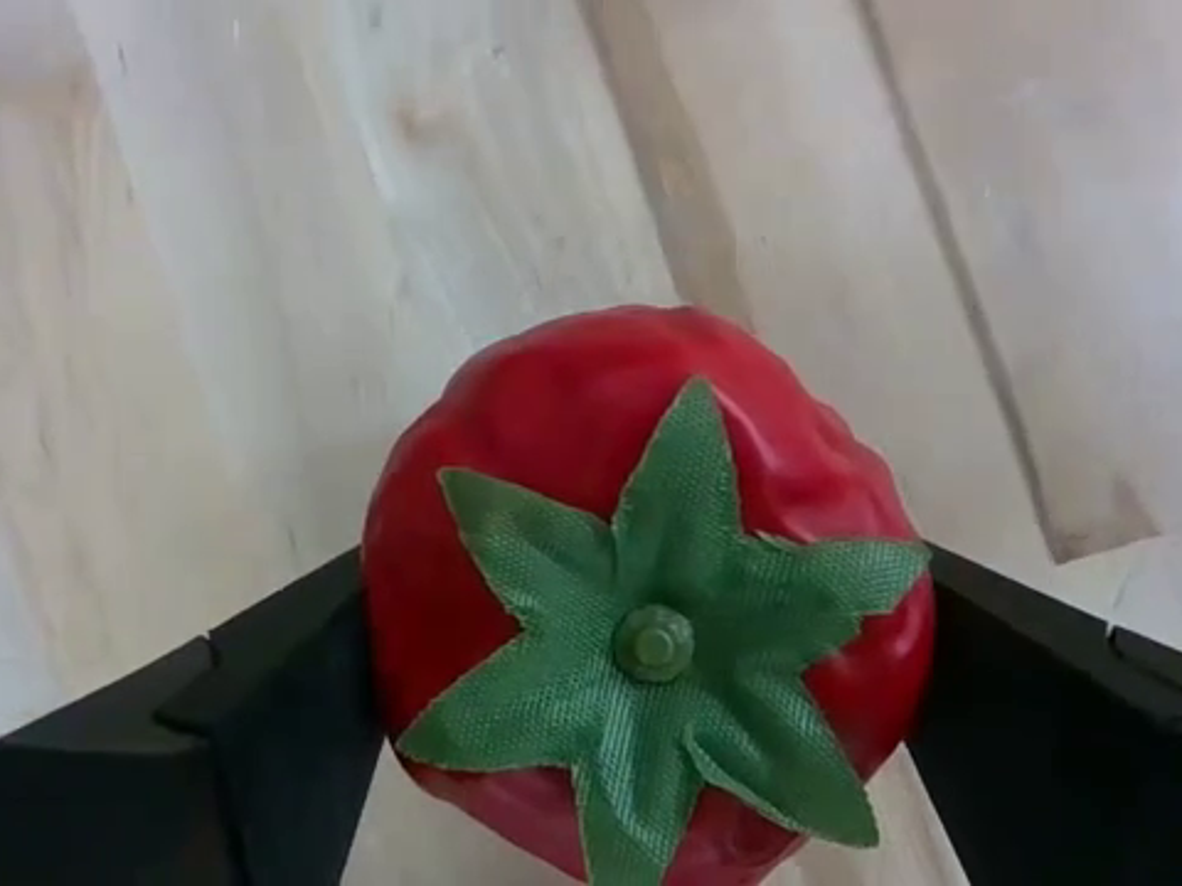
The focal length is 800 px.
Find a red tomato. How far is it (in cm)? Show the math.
Pixel: (648, 591)
Opposite edges: (368, 595), (932, 595)
Apparent size = 932 - 368 = 564 px
Real size: about 5.6 cm
Depth = focal length * real size / apparent size = 800 * 5.6 / 564 = 7.9 cm
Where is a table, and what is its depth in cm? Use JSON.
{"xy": [163, 296], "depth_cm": 14.6}
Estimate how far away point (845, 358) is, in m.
0.134
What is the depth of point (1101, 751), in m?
0.065
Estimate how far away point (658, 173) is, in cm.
13.7
